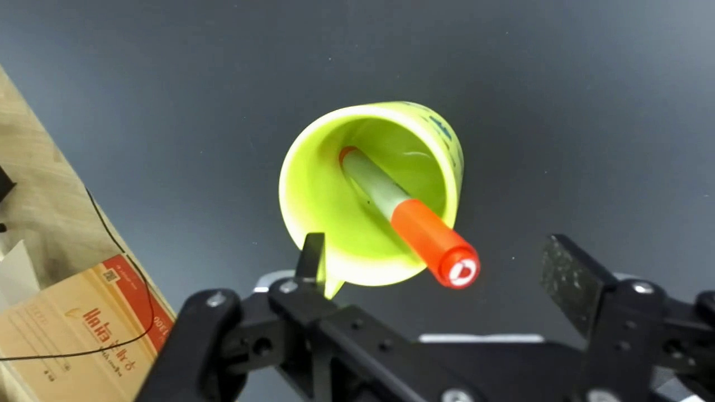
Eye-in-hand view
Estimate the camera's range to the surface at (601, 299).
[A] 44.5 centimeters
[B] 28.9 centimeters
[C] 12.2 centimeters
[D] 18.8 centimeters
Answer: [C]
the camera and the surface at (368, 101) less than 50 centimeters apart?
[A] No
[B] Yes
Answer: [B]
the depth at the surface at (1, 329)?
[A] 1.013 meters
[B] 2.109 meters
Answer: [A]
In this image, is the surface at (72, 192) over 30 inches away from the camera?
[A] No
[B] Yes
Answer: [B]
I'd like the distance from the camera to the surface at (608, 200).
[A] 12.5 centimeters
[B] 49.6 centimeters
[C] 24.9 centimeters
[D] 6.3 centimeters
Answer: [C]
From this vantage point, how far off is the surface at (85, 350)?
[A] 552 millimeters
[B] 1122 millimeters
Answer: [B]
